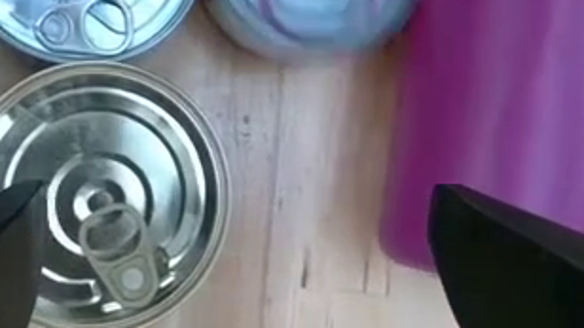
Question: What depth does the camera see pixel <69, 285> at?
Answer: about 18.6 cm

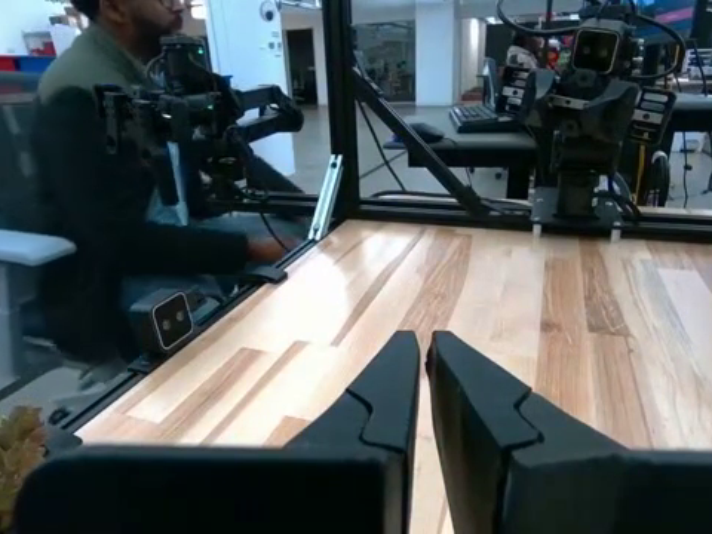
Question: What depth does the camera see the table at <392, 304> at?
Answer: about 52.6 cm

